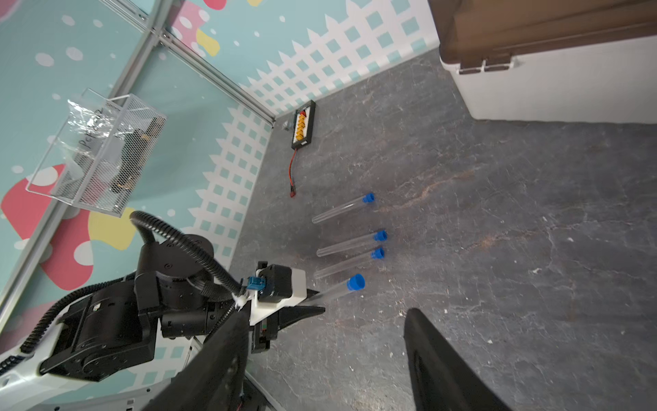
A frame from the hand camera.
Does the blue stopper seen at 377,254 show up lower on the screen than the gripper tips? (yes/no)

No.

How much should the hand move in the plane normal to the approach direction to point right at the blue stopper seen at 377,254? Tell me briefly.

Move the gripper 0.092m right and 0.172m down.

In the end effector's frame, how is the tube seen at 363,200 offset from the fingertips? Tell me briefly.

Go 0.078m right, 0.121m down and 0.351m forward.

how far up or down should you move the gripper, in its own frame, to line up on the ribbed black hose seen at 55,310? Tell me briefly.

It's 0.131m down in the gripper's frame.

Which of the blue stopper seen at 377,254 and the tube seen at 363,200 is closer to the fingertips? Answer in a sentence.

Between the tube seen at 363,200 and the blue stopper seen at 377,254, the closer to the fingers is the blue stopper.

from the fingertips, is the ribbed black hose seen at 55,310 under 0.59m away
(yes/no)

Yes.

